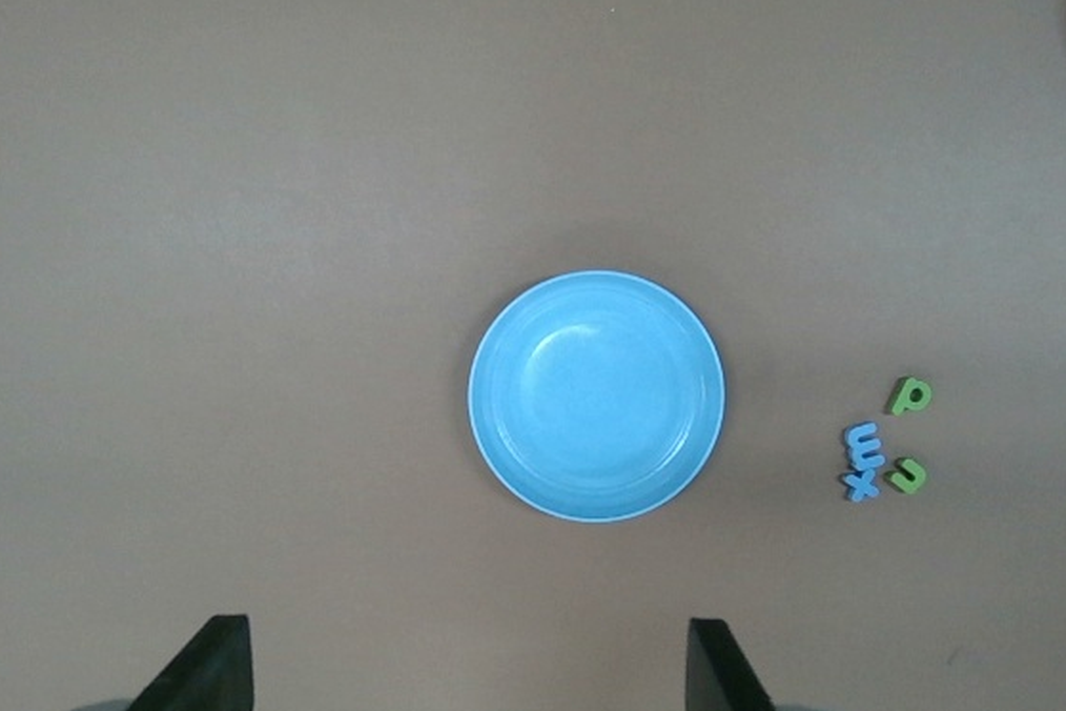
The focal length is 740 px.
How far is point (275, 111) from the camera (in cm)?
58.4
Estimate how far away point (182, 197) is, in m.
0.596
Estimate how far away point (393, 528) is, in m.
0.626
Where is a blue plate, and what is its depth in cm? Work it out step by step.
Location: (595, 397)
Endpoints: (470, 396), (723, 396)
Apparent size = 723 - 470 = 253 px
Real size ≈ 19.8 cm
Depth = focal length * real size / apparent size = 740 * 19.8 / 253 = 57.9 cm
